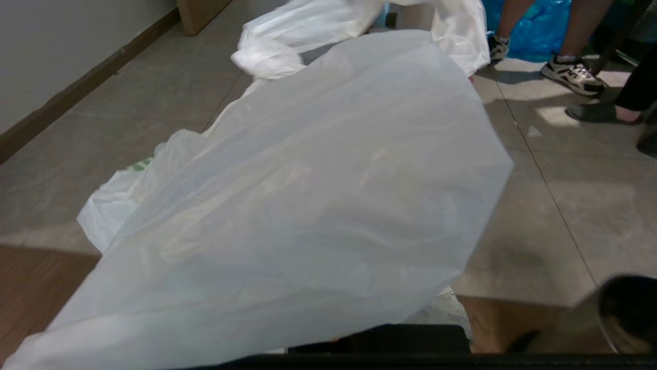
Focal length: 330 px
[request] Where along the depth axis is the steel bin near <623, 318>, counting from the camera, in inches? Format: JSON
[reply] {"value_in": 22.0}
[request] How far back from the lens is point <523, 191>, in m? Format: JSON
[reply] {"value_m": 1.044}
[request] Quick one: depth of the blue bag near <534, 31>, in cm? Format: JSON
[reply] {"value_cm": 170.1}
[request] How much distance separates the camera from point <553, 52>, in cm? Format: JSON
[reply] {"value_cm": 174.3}
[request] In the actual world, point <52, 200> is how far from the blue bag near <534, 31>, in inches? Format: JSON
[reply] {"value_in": 86.2}
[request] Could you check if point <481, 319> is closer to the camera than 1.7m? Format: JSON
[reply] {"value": true}
